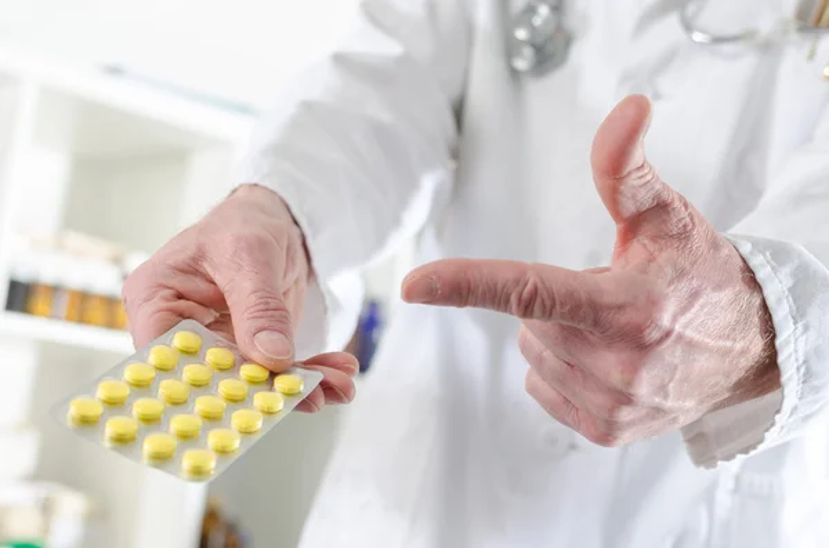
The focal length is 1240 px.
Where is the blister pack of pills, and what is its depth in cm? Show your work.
Pixel: (185, 403)
Endpoints: (55, 417), (315, 387)
Size in pixels = sqrt((315 - 55)^2 + (417 - 387)^2) = 262 px
Physical size ≈ 10.5 cm
Depth = focal length * physical size / size in pixels = 1240 * 10.5 / 262 = 49.7 cm
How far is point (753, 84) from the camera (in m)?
0.626
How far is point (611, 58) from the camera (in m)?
0.678
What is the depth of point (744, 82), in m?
0.627
